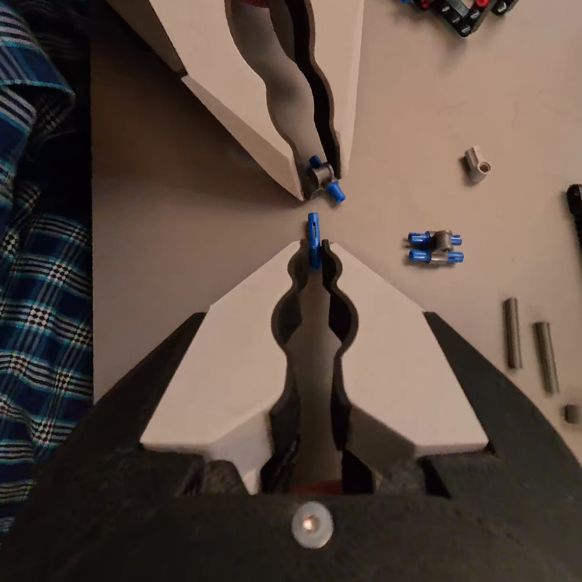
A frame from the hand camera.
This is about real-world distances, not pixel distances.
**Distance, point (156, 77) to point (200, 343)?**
approx. 14.5 centimeters

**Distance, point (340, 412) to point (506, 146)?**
approx. 17.1 centimeters

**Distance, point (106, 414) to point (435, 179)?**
approx. 16.1 centimeters

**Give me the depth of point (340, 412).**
approx. 7.5 centimeters

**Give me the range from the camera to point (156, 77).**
approx. 16.8 centimeters

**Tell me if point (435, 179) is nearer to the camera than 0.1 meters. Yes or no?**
no

